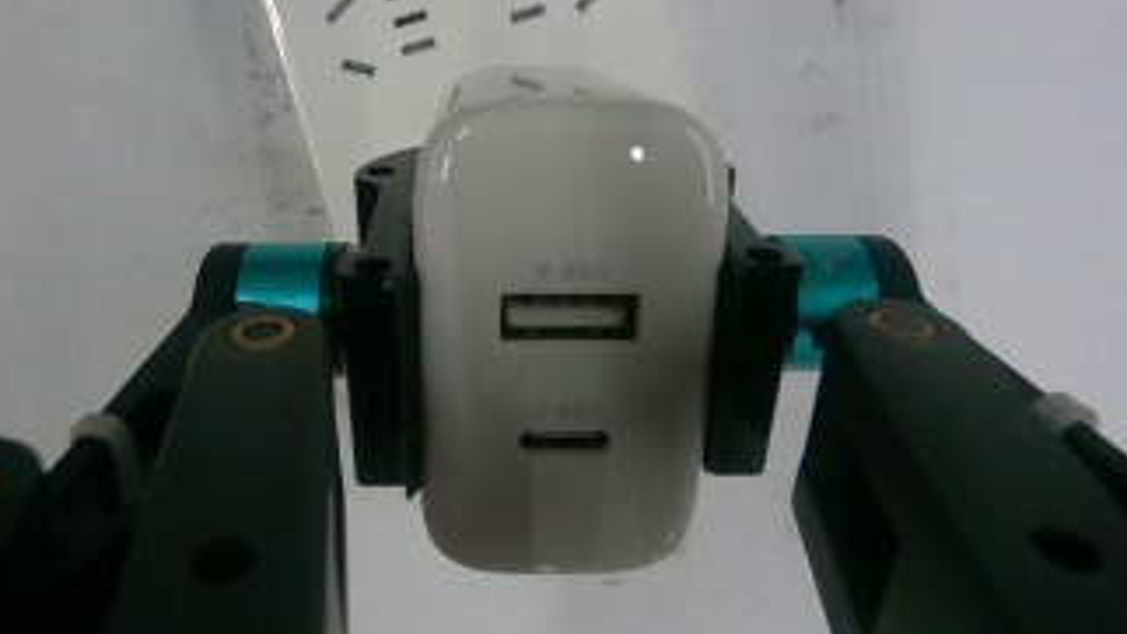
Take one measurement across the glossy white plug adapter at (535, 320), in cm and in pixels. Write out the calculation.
Physical size ~ 3.4 cm
Opposite edges: (421, 320), (712, 320)
Size in the image = 712 - 421 = 291 px
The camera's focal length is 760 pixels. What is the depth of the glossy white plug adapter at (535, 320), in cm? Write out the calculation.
Distance = focal length * physical size / size in the image = 760 * 3.4 / 291 = 8.9 cm
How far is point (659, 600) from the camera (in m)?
0.213
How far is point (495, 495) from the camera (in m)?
0.096
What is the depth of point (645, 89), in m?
0.170
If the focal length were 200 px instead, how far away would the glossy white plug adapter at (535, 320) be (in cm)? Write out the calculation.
Distance = focal length * physical size / size in the image = 200 * 3.4 / 291 = 2.3 cm
